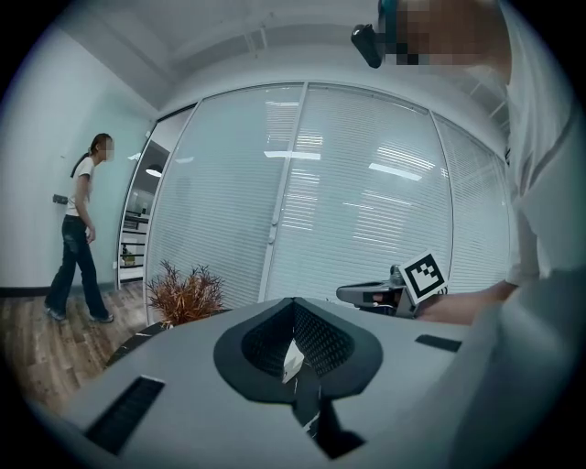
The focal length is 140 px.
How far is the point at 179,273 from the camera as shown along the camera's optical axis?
796 mm

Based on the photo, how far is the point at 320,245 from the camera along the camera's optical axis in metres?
0.679

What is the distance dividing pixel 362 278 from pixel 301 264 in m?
0.315

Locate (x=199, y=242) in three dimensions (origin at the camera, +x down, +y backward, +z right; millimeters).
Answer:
(58, -785, -590)

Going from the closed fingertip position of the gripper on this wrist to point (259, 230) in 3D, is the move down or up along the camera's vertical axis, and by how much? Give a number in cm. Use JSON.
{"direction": "up", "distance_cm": 6.8}

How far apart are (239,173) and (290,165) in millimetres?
320

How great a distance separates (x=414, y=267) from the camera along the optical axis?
0.175 metres

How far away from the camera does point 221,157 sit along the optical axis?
82.1cm

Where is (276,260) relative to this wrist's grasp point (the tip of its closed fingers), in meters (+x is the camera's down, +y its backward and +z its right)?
(0.089, -0.592, -0.085)

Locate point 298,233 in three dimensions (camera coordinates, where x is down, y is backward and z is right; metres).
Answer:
(0.000, -0.699, 0.036)

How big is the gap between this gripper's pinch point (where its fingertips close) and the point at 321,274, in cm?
59.1

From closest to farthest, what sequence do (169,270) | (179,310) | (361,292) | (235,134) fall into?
(361,292), (179,310), (169,270), (235,134)

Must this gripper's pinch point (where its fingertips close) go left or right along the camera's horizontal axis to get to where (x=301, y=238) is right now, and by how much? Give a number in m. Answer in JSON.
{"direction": "right", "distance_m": 0.042}

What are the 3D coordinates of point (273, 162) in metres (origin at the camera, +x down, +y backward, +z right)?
(-0.415, -0.757, -0.109)

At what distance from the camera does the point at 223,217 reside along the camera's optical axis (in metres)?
0.771

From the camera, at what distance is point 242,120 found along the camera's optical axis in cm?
83.3

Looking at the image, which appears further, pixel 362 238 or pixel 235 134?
pixel 235 134

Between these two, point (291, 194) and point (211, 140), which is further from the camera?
point (211, 140)

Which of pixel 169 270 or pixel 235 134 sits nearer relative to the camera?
pixel 169 270

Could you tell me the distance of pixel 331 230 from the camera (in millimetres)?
677

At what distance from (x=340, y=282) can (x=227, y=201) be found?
0.773 metres

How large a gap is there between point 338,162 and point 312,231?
1.371ft

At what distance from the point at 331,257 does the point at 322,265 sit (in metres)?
0.058

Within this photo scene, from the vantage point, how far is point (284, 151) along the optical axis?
2.474ft

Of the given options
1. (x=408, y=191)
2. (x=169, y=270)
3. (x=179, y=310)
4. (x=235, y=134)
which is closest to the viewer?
(x=179, y=310)

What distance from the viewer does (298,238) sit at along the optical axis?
0.698 m

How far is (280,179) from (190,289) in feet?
2.109
